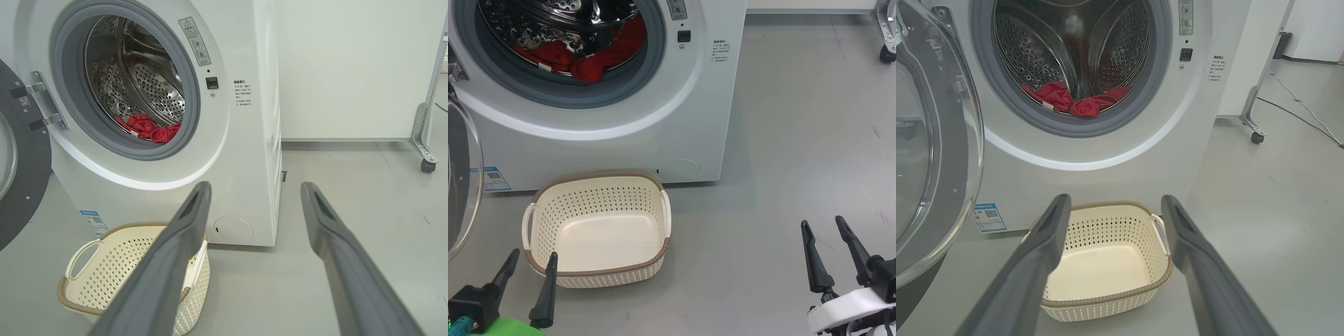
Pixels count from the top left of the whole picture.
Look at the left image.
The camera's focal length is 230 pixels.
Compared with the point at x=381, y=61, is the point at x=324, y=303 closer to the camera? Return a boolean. true
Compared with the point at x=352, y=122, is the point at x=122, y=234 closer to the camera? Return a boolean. true
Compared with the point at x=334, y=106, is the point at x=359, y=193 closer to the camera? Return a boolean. true
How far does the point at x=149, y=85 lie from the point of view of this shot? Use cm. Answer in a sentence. The depth is 88.3 cm.
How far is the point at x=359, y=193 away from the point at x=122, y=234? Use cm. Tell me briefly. Just about 79.2 cm.
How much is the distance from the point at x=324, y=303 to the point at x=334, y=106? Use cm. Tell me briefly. Just about 77.5 cm.
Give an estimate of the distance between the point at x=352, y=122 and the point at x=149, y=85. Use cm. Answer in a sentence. They're about 83.4 cm apart.
